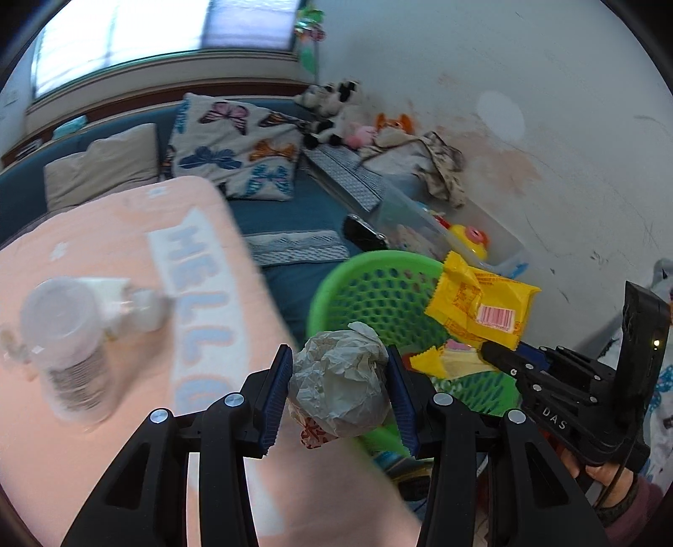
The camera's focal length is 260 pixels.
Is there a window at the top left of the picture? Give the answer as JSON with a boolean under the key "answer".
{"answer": true}
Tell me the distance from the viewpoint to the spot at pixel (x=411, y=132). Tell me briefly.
I'd say 34.4 inches.
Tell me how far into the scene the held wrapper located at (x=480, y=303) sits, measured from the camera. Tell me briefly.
Close to 7.3 inches.
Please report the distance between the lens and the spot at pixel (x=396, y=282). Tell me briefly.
Estimated at 14.4 inches.
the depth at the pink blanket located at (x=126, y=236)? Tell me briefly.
Close to 10.8 inches.
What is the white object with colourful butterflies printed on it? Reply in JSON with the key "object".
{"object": "pillow"}
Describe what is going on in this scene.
A black gripper holds a piece of crumpled whitish paper near a green basket, while a second gripper on the right holds a yellow wrapper. A pale pink cloth covers the surface on the left, with a translucent container on it. Behind are a blue seat, some soft toys and a scuffed wall.
